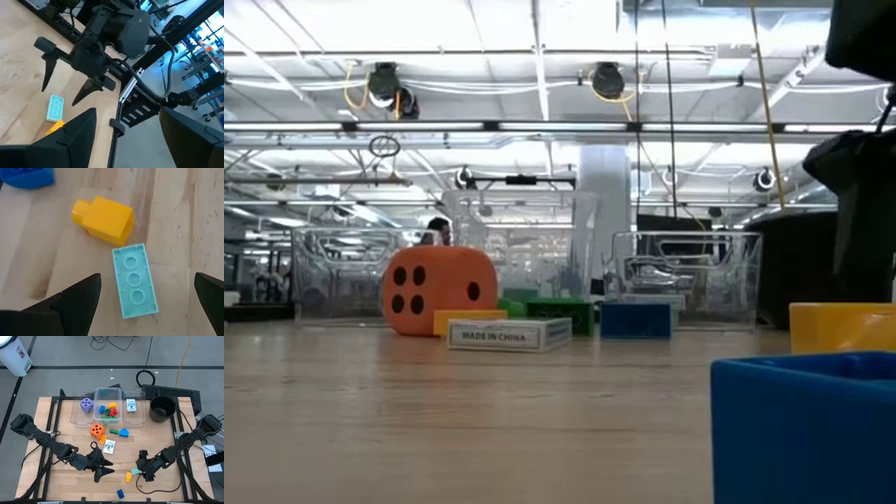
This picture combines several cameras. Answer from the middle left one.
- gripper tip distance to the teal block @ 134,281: 2.7 cm
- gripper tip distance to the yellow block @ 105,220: 6.1 cm
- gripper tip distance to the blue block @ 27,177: 16.6 cm
